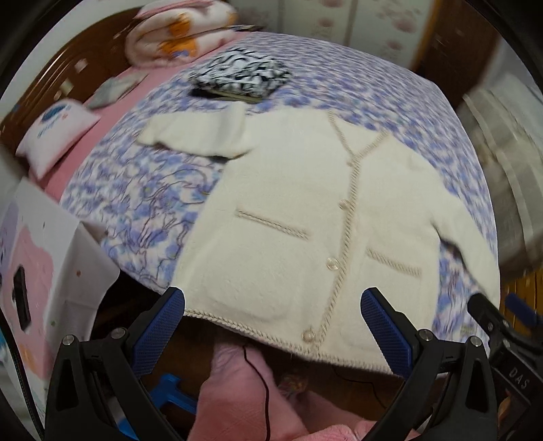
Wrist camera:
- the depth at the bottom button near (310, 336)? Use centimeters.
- I'd estimate 31.3 cm.
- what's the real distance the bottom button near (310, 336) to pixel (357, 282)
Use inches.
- Somewhere around 5.2 in.
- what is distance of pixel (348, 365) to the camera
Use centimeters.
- Looks like 30.5 cm.
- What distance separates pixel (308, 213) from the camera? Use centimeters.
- I'd estimate 41.0 cm.
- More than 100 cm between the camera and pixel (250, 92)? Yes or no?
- No.
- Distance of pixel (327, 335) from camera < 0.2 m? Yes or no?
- No.
